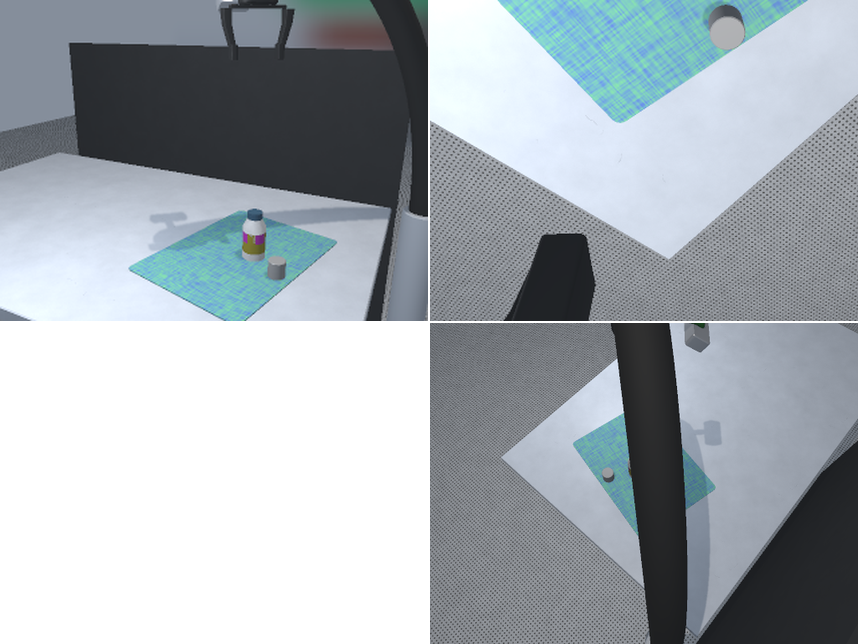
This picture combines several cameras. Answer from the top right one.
What's the approach-axis offset to the cylinder from the fingertips? Answer in centimetres. Tell me briefly.
=> Approximately 35.7 cm.
